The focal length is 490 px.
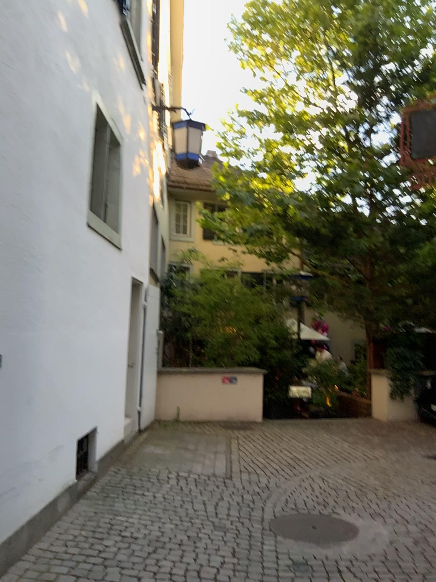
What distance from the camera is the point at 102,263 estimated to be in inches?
183

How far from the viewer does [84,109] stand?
12.9 ft

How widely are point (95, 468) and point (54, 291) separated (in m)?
1.97

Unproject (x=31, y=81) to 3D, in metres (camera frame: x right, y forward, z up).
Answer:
(-1.10, 2.87, 1.20)

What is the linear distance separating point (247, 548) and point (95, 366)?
1.99m

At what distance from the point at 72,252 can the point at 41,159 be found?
88cm

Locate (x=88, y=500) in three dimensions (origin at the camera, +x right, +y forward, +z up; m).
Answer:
(-1.07, 4.03, -1.79)

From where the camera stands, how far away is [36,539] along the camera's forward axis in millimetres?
3207

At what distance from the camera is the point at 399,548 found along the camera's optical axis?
3.69 m

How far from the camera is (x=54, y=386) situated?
3.42 m

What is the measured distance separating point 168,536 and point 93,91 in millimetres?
3668

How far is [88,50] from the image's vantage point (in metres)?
4.00

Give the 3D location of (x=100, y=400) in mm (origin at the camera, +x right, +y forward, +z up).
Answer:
(-1107, 4590, -1090)

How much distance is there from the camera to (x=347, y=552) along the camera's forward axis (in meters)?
3.60

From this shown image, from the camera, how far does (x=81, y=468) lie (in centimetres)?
407

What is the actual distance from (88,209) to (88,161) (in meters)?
0.40

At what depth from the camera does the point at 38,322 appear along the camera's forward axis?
10.2 ft
